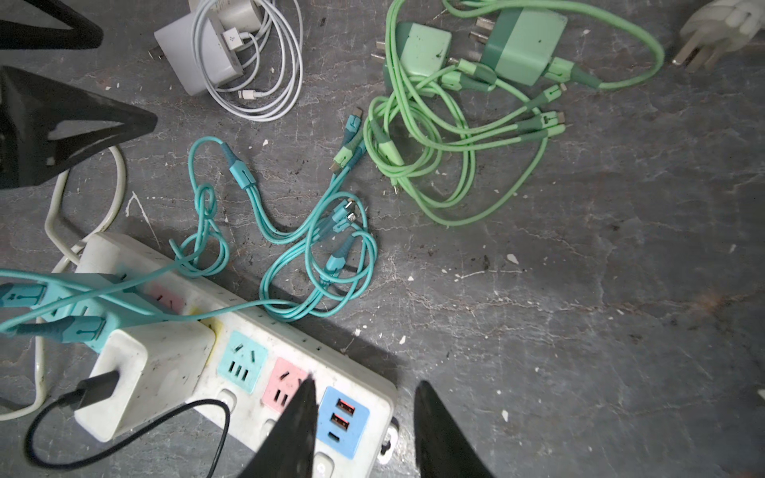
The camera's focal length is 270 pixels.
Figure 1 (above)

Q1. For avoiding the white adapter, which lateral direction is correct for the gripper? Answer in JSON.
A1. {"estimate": "right"}

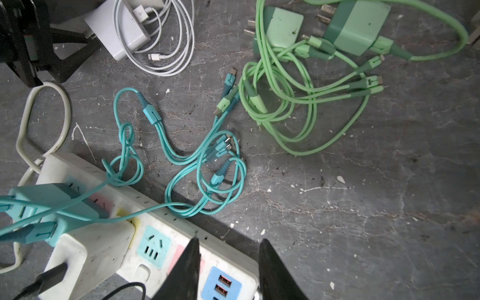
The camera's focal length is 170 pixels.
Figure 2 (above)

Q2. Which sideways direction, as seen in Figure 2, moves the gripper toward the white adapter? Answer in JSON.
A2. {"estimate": "left"}

